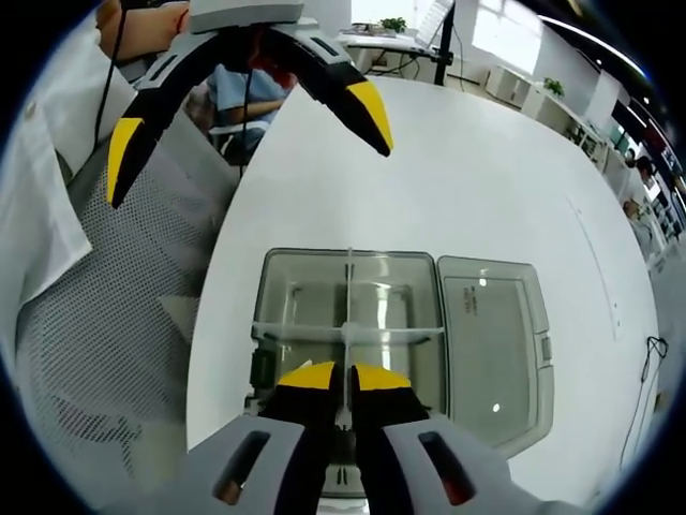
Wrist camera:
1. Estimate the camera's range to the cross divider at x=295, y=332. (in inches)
5.2
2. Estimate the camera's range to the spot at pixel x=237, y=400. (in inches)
5.5
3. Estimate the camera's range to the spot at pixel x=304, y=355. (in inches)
6.2
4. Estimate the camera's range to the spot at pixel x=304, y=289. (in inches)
7.2
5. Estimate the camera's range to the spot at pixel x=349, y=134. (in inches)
11.8
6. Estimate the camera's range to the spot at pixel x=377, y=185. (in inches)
9.6
